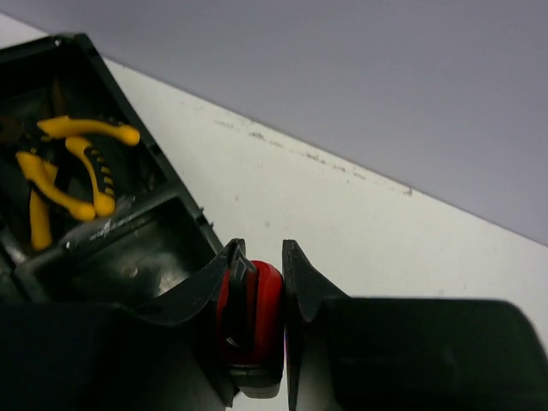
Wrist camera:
The camera is separated from the table seen at (360, 223) by 416 millimetres.
Comparing point (274, 260) with the red utility knife seen at (250, 314), the object at greater depth is point (274, 260).
Of point (350, 103) and point (20, 225), the lower depth value goes to point (20, 225).
The camera sees the black tray seen at (127, 223) at a depth of 231 millimetres.
The red utility knife seen at (250, 314) lies at a distance from point (371, 143) of about 332 millimetres.
